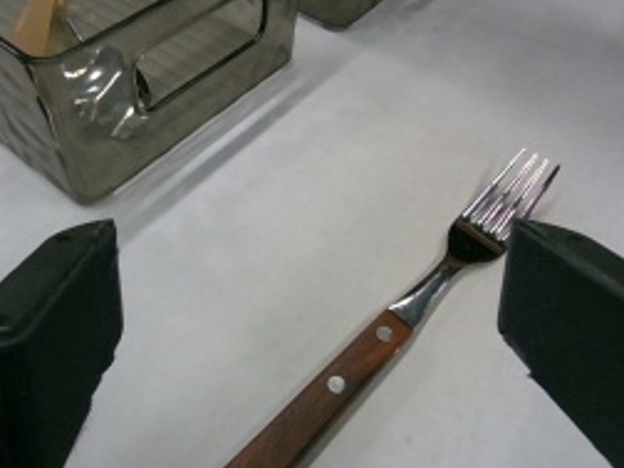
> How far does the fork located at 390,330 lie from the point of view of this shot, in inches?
7.8 inches
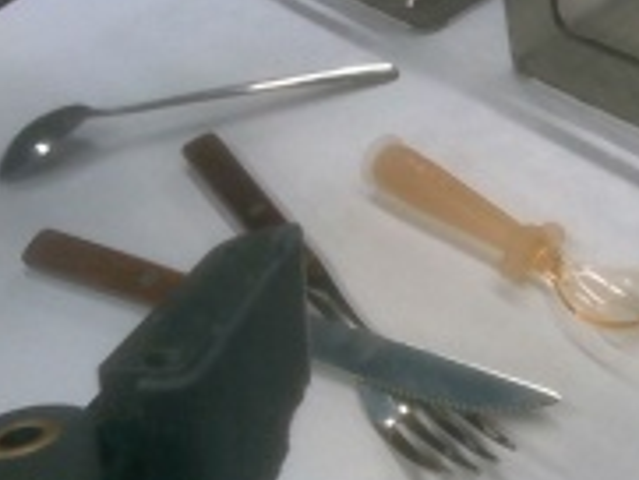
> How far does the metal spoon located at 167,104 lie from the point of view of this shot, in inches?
14.5 inches
